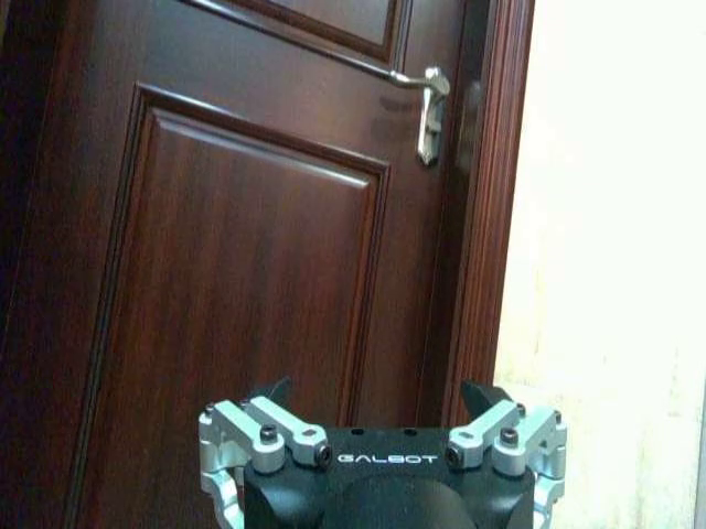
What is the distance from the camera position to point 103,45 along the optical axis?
23.32 inches

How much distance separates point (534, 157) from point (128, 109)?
2.289 ft

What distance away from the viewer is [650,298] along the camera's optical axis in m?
0.68

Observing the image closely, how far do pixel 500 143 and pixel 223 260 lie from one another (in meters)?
0.49

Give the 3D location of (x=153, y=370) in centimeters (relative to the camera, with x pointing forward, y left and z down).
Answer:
(59.2, 33.9, 12.6)

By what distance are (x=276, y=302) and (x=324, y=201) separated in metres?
0.16

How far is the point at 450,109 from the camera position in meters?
0.71

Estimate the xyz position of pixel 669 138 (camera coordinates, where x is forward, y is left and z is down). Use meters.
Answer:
(0.705, -0.608, -0.193)

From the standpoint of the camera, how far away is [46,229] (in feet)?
1.85

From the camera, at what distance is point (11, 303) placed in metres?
0.55

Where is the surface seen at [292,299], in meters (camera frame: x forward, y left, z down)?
(0.644, 0.118, 0.040)

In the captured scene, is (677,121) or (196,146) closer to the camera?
(196,146)

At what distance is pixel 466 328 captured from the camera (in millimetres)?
590

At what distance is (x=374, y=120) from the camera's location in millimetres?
682

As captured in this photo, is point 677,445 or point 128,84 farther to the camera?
point 677,445

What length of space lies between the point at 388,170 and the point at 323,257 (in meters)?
0.18

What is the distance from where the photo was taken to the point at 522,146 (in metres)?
0.63

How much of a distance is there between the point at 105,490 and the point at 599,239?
0.91 meters

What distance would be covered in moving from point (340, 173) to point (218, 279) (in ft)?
0.84

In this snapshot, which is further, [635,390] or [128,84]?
[635,390]

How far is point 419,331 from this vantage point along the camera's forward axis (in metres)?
0.69
